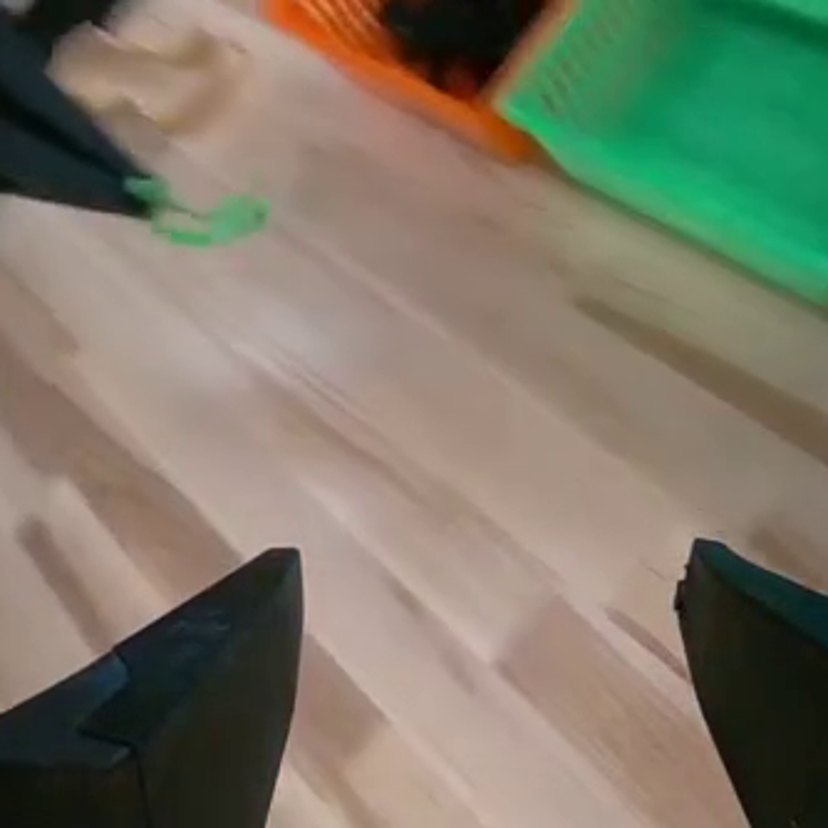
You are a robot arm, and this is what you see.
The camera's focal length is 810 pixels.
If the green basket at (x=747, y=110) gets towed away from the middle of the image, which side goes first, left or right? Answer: right
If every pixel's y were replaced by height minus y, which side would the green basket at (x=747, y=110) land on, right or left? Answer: right
